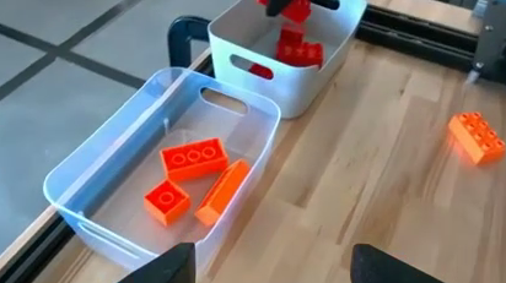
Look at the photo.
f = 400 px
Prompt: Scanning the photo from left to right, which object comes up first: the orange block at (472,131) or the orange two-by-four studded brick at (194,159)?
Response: the orange two-by-four studded brick

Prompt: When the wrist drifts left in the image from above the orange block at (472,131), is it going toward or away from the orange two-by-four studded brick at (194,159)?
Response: toward

